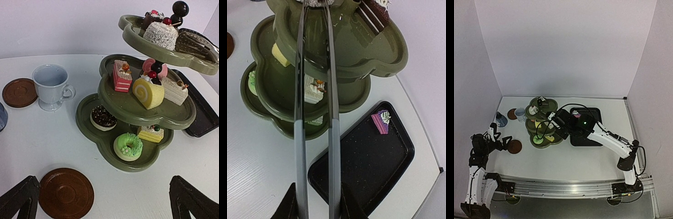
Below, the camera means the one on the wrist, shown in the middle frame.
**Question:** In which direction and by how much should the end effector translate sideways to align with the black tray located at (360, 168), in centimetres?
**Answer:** Right 11.6 cm.

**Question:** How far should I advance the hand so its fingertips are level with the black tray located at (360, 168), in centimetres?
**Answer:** 23.5 cm.

